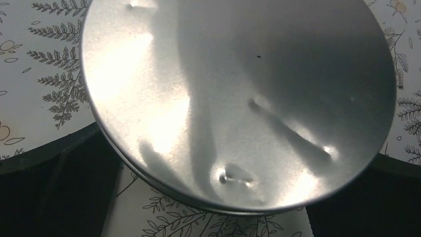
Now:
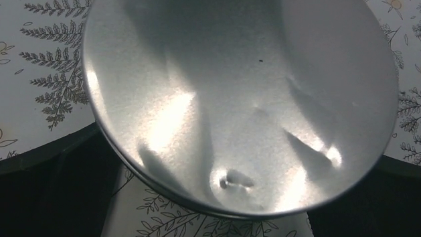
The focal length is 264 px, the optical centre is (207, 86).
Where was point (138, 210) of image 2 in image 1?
[144, 209]
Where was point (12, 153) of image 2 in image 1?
[19, 151]
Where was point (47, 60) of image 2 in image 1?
[54, 59]
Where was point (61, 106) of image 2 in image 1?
[68, 104]
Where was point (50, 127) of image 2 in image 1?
[57, 126]
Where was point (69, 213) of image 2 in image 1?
on the gripper
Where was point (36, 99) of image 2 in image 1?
[43, 97]
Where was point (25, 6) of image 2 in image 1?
[33, 5]
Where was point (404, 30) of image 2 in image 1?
[409, 33]
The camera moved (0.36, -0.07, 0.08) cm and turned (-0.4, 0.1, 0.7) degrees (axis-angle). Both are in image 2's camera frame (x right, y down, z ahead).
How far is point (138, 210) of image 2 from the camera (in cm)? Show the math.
Match in image 1: (144, 209)
Lens distortion: small
Corrected for the turn = (144, 209) rotated by (0.4, -0.1, -0.7) degrees = (145, 208)
Disparity in x = 145 - 138 = 7 px, too small to triangulate
Estimated depth ≈ 13.6 cm
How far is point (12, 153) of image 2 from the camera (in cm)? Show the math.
Match in image 1: (19, 151)
Lens distortion: small
Corrected for the turn = (19, 151) rotated by (0.4, -0.1, -0.7) degrees = (19, 151)
Disparity in x = 19 - 12 = 7 px, too small to triangulate
Estimated depth ≈ 13.8 cm
